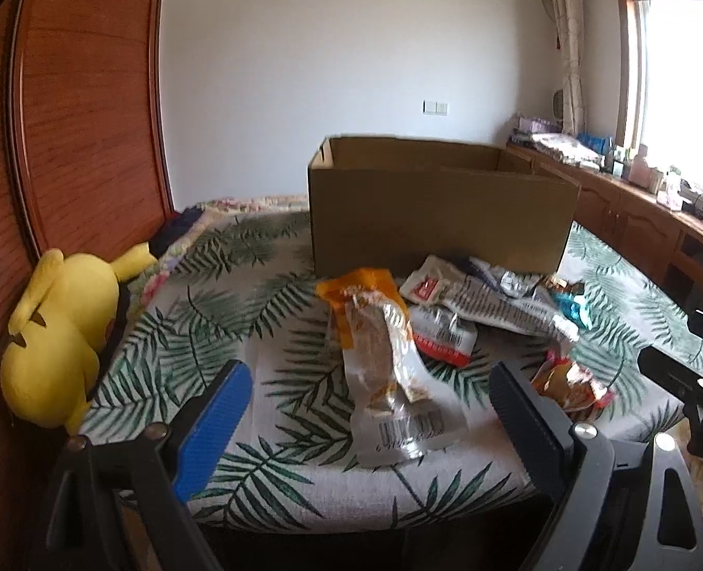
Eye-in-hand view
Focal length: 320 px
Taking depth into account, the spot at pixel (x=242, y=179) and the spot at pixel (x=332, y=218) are 1995 mm apart.
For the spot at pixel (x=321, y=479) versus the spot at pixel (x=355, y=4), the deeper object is the spot at pixel (x=355, y=4).
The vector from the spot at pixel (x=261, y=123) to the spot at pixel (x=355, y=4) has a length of 1011 mm.
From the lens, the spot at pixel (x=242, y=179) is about 2036 mm away.
